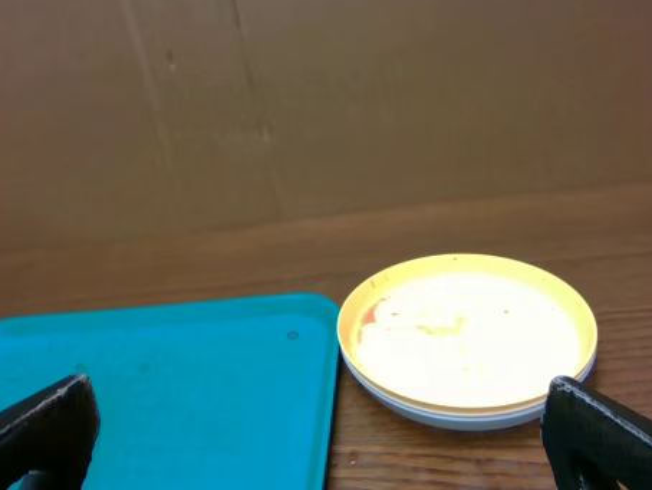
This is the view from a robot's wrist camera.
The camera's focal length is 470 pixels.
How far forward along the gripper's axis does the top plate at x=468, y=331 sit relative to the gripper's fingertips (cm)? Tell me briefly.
Around 22.8 cm to go.
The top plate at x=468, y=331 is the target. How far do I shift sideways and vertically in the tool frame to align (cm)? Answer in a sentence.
To line the gripper up with the top plate at x=468, y=331 in its own frame, it should move 11.7 cm right and 15.3 cm down.
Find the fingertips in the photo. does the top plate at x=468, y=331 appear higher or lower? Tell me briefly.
In the photo, the top plate at x=468, y=331 appears higher than the fingertips.
